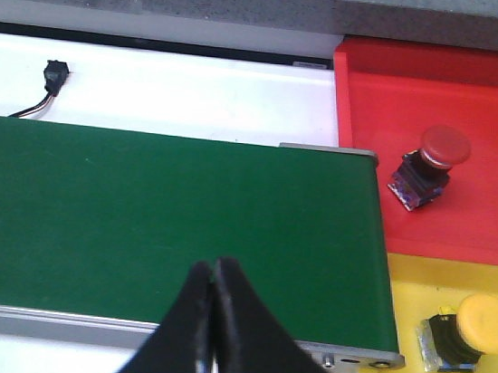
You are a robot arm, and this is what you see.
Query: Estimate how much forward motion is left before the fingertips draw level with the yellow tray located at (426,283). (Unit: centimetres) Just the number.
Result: 20.0
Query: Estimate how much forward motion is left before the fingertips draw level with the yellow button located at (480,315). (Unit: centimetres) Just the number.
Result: 12.6
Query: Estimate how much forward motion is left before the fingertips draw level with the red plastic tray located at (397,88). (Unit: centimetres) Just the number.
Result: 38.2
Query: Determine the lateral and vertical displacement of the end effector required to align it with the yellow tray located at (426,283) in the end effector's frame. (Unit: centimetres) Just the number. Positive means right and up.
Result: 16.8, -13.4
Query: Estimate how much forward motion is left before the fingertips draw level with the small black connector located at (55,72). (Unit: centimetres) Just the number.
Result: 37.0
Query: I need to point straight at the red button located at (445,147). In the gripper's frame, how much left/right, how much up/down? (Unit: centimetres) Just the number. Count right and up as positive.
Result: 17.7, -2.9
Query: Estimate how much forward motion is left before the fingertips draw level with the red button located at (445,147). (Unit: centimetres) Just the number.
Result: 22.5
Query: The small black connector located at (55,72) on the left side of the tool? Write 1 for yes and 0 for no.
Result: 1
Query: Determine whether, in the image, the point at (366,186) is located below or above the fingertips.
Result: above
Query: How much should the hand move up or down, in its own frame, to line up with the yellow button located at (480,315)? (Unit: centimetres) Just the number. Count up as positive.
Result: -10.7
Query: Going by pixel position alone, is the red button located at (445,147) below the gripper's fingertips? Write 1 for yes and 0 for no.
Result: 0
